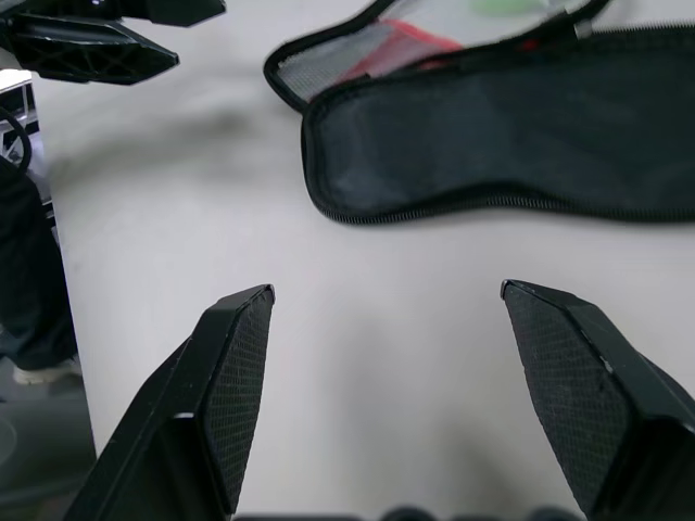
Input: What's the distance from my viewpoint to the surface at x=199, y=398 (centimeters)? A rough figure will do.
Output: Maybe 6 centimeters.
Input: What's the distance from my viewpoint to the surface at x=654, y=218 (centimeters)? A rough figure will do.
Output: Maybe 18 centimeters.
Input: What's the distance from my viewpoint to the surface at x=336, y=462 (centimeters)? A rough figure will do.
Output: Maybe 14 centimeters.
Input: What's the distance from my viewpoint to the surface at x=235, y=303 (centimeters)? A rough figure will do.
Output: Maybe 8 centimeters.
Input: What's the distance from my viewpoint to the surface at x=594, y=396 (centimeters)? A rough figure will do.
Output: Maybe 7 centimeters.
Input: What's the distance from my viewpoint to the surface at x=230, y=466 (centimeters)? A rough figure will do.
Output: Maybe 7 centimeters.
